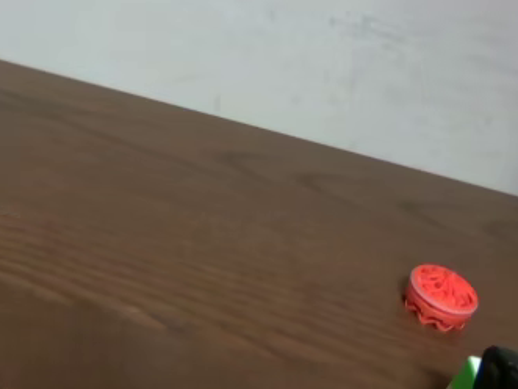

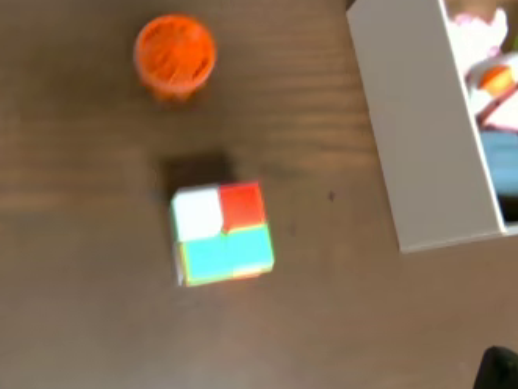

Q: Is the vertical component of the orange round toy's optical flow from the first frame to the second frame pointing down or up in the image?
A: up
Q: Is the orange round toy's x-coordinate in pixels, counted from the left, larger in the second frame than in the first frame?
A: no
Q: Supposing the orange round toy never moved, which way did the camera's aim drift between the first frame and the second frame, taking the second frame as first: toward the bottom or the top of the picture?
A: the top
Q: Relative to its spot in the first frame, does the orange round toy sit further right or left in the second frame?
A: left
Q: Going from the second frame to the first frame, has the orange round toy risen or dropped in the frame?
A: dropped
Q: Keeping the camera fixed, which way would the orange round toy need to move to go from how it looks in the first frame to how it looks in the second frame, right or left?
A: left
